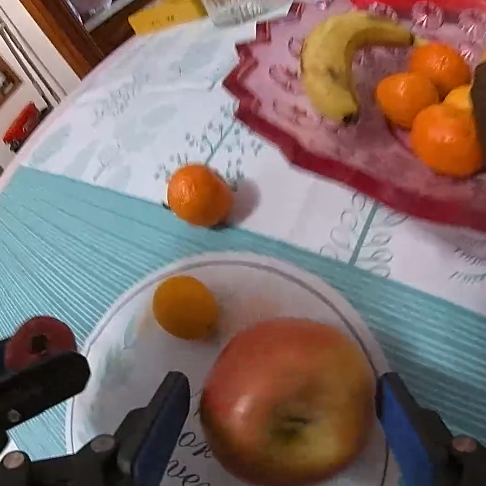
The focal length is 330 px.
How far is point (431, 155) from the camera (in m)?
0.15
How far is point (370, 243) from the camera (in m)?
0.17
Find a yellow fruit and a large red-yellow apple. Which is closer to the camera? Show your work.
Yellow fruit: at (183, 304), depth ≈ 15.6 cm
Large red-yellow apple: at (288, 392), depth ≈ 9.4 cm
Compare the depths: 9.4 < 15.6
Answer: large red-yellow apple
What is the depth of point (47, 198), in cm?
29.1
